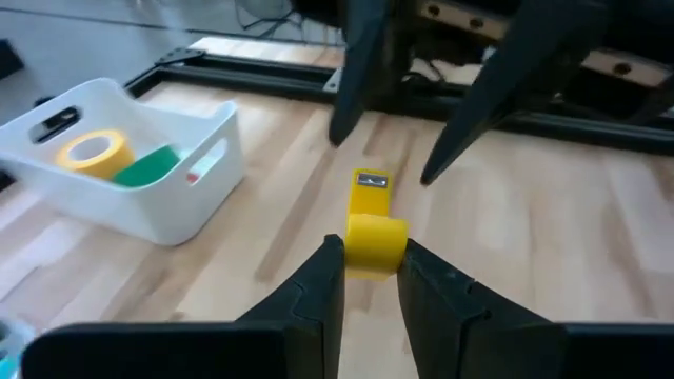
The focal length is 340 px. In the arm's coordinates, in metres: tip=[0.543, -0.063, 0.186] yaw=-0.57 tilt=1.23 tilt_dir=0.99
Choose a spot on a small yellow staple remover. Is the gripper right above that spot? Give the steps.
Small yellow staple remover: at (374, 236)
Where the gripper would land: (371, 252)
Error right in the picture ~ -0.001 m
Error up in the picture ~ -0.004 m
Picture right, in the arm's axes = (cos(yaw), sin(yaw)) = (cos(-0.57), sin(-0.57)) = (0.842, -0.540)
Picture up, in the arm's axes = (-sin(yaw), cos(yaw)) = (0.540, 0.842)
Move = error right * picture right + error up * picture up = -0.001 * (0.842, -0.540) + (-0.004) * (0.540, 0.842) = (-0.003, -0.003) m
Target = tip + move = (0.543, -0.063) + (-0.003, -0.003) = (0.540, -0.066) m
Distance to move = sqrt((-0.003)**2 + (-0.003)**2) = 0.004 m
Lined up (within 0.02 m)? 0.004 < 0.02, so yes
